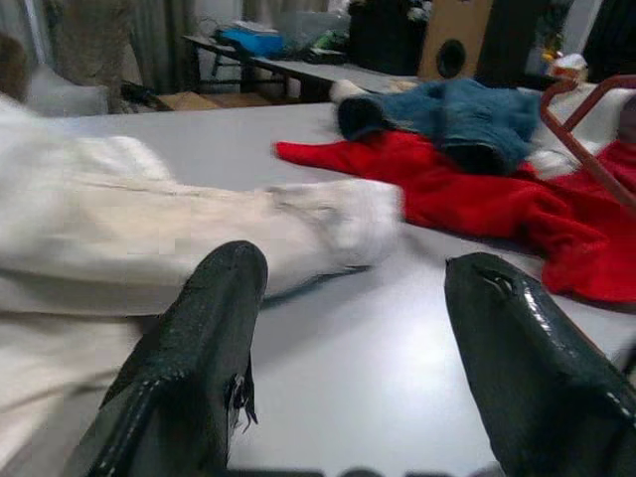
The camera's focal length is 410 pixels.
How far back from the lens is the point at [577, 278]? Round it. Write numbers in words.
Thirty-one centimetres

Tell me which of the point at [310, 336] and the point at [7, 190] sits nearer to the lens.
The point at [7, 190]

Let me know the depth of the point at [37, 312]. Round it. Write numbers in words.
Nineteen centimetres

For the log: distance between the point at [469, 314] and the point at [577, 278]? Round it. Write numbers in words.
Twenty-seven centimetres

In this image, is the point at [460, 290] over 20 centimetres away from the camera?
No

